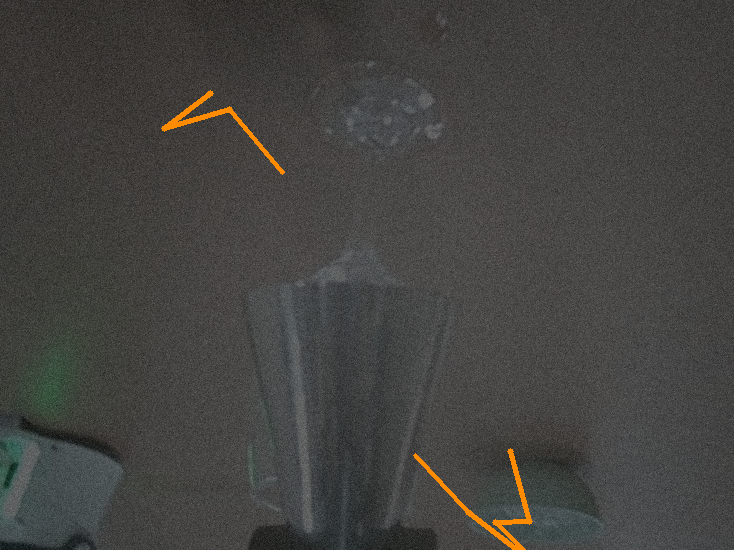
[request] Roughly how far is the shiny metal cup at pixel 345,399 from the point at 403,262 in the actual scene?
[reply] 0.409 meters.
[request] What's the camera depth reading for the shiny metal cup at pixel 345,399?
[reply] 0.144 meters.
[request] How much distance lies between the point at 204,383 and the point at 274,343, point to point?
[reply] 0.620 meters.
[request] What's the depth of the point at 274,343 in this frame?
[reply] 0.148 meters.
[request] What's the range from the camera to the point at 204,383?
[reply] 0.751 meters.
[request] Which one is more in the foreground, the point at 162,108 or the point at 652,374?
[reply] The point at 162,108.
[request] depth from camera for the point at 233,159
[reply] 0.476 meters.
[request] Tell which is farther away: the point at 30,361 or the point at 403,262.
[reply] The point at 30,361.
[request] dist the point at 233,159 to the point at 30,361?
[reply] 0.369 meters.
